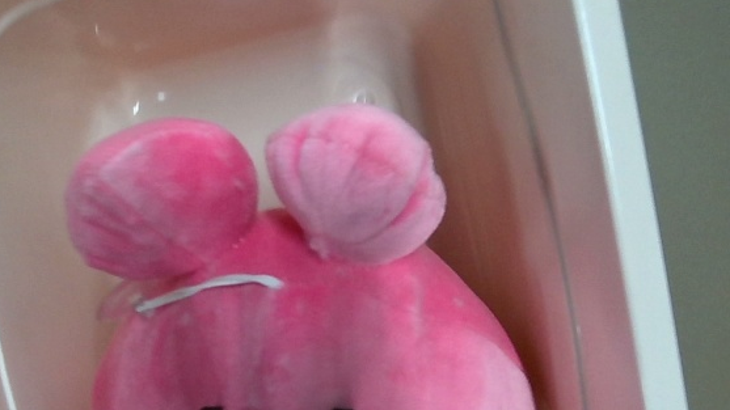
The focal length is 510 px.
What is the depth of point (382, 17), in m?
0.268
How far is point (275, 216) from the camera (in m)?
0.176
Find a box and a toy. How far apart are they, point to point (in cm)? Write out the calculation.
Box: pixel (36, 47), depth ≈ 21.4 cm
Toy: pixel (298, 312), depth ≈ 16.1 cm
Difference in the image plane ≈ 15.6 cm
Depth difference = 21.4 - 16.1 = 5.3 cm
Straight-line distance = √(difference in the image plane² + depth difference²) = √(15.6² + 5.3²) = 16.5 cm
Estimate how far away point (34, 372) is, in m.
0.205
